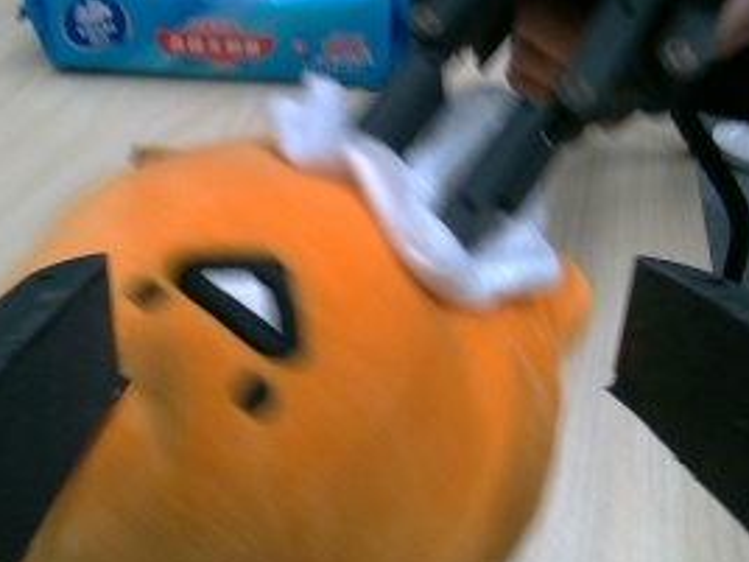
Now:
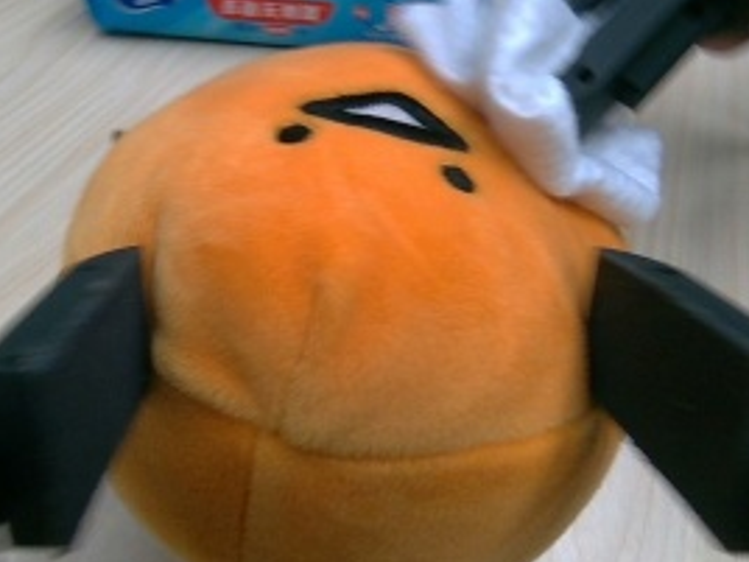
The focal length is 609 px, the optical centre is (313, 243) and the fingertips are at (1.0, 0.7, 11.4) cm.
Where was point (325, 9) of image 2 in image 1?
[265, 45]
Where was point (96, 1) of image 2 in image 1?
[50, 41]
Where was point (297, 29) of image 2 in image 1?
[241, 63]
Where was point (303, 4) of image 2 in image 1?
[245, 40]
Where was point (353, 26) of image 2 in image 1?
[292, 60]
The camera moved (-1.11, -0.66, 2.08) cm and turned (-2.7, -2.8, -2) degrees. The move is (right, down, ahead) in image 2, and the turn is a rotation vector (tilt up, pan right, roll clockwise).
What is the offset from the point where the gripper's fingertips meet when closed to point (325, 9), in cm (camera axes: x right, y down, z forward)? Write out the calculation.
Match in image 1: (265, 45)
Lens distortion: small
Without the rotation = (265, 45) rotated by (2.7, 2.8, 2) degrees = (302, 12)
Parallax in x = 302 - 325 = -23 px
Pixels from centre = 302 - 313 = -11 px
Depth = (focal length * move right - pixels from centre * move ahead) / parallax = (609 * (-1.11) - (-11) * 2.08) / (-23) = (-675.99 - (-22.88)) / (-23) = -653.11 / (-23) = 28.4 cm
Right of the camera = (x - centre x) * depth / focal length = (325 - 313) * 28.4 / 609 = 0.6 cm
Down from the camera = (y - centre y) * depth / focal length = (9 - 243) * 28.4 / 609 = -10.9 cm
Offset = (right, down, depth) - fingertips = (0.6, -10.9, 28.4) - (1.0, 0.7, 11.4) = (-0.4, -11.6, 17.0) cm
Is that point where the fingertips would close? no
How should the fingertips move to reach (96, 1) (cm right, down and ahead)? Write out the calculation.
Match in image 1: (50, 41)
Lens distortion: small
Without the rotation = (50, 41) rotated by (2.7, 2.8, 2) degrees = (88, 4)
Parallax in x = 88 - 96 = -8 px, too small to triangulate
Depth by eye: about 30.2 cm
Right of the camera = (x - centre x) * depth / focal length = (96 - 313) * 30.2 / 609 = -10.8 cm
Down from the camera = (y - centre y) * depth / focal length = (1 - 243) * 30.2 / 609 = -12.0 cm
Offset = (right, down, depth) - fingertips = (-10.8, -12.0, 30.2) - (1.0, 0.7, 11.4) = (-11.8, -12.7, 18.8) cm
Is that point where the fingertips would close? no
